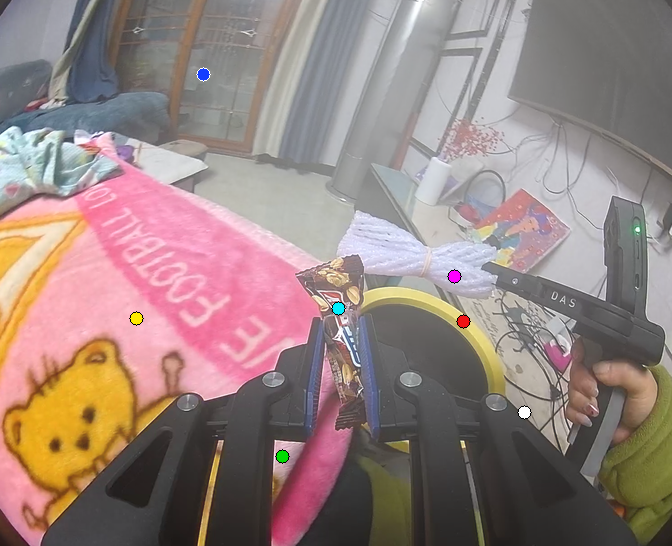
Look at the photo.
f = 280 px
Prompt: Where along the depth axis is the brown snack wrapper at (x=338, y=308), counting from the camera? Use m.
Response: 0.122

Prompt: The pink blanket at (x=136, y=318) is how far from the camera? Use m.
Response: 0.207

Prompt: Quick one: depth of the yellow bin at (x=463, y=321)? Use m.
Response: 0.437

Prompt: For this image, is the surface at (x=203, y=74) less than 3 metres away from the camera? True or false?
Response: true

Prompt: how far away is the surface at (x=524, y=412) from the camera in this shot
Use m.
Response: 0.402

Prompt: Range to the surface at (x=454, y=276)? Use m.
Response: 0.229

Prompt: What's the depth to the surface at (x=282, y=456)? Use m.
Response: 0.169

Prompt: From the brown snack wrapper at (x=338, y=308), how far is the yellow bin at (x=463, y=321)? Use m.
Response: 0.386

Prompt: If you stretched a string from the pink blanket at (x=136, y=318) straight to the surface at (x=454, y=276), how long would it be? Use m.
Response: 0.292

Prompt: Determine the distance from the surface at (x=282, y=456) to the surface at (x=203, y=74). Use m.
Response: 2.658

